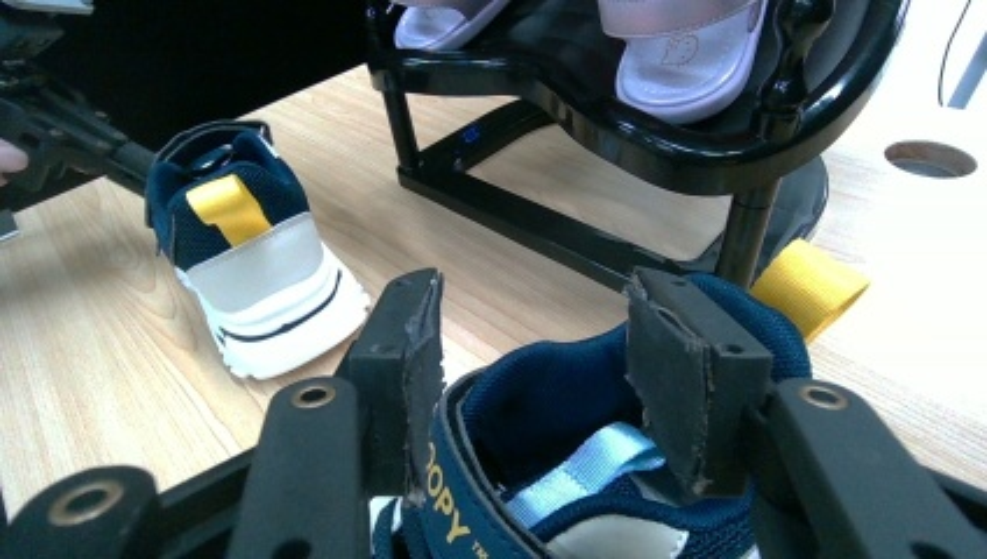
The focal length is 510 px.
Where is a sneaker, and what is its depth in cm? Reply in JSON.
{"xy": [282, 296], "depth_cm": 25.5}
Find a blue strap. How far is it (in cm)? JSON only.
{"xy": [618, 453], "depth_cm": 15.7}
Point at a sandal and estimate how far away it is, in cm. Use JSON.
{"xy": [683, 73], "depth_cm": 20.4}
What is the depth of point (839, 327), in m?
0.249
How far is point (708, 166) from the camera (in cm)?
19.3
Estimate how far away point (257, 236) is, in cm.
23.7
